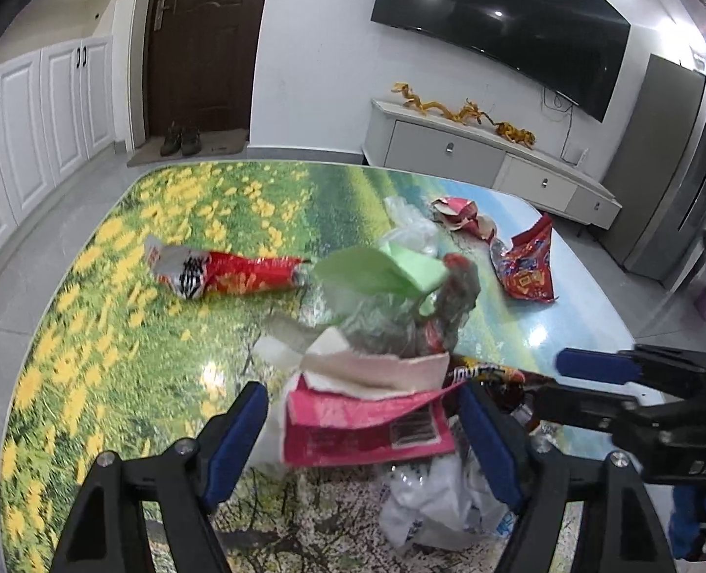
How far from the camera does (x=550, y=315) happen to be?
9.11 inches

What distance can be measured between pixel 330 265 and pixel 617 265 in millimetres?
2333

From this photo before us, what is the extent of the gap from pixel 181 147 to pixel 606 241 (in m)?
2.944

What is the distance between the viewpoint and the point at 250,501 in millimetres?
105

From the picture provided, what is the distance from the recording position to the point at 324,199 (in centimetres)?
30.0

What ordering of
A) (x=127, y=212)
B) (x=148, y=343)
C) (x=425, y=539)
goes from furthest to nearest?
(x=127, y=212)
(x=148, y=343)
(x=425, y=539)

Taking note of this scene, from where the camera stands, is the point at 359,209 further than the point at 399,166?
No

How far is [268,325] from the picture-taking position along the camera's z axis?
0.584 feet

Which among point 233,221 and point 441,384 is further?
point 233,221

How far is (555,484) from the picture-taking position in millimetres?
49

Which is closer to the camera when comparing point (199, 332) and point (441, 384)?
point (441, 384)

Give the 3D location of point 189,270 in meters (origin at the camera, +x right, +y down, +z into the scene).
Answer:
(-0.109, -0.012, 0.181)

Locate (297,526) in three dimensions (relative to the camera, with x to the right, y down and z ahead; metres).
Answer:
(-0.026, 0.106, 0.101)

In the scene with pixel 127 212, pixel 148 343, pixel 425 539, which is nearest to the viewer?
pixel 425 539

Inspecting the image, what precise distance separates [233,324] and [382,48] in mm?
1494

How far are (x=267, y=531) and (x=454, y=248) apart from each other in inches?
10.57

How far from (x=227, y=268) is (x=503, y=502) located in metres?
0.187

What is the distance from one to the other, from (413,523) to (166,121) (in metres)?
2.478

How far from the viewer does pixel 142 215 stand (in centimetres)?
24.5

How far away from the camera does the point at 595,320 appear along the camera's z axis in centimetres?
24.1

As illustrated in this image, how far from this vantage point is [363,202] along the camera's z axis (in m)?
0.308

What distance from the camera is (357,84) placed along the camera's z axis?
1.232 metres

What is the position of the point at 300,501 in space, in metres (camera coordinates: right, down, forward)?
(-0.025, 0.097, 0.110)
